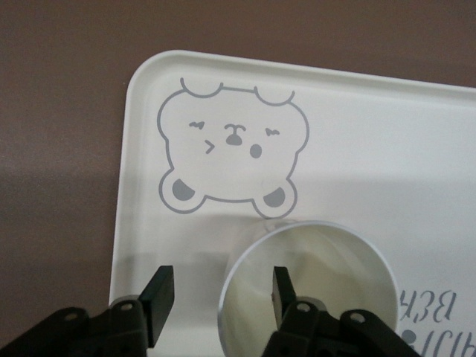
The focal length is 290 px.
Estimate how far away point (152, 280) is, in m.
0.140
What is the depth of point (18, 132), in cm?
18.5
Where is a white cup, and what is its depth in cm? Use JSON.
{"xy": [326, 282], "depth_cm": 19.2}
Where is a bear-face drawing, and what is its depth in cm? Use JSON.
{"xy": [231, 148], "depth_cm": 19.7}
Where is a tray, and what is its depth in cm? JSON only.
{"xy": [387, 142], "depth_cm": 20.9}
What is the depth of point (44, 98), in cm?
18.7
